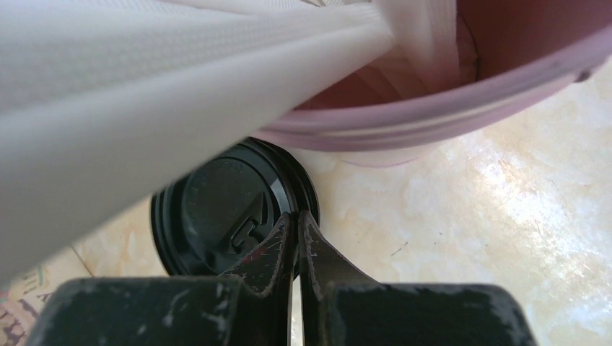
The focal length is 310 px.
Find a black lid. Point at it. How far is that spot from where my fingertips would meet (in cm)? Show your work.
Where the fingertips would meet: pixel (297, 218), depth ≈ 14.9 cm
Black lid: pixel (217, 210), depth ≈ 17.7 cm
Ahead = object depth - fingertip depth = 17.7 - 14.9 = 2.8 cm
Right of the fingertips ≈ -4.6 cm
Down from the fingertips ≈ 0.0 cm
Total distance = sqrt(ahead^2 + right^2 + down^2) = sqrt(2.8^2 + (-4.6)^2 + 0.0^2) = 5.4 cm
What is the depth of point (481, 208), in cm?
16.9
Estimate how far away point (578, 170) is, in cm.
15.7
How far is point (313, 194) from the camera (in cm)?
18.4
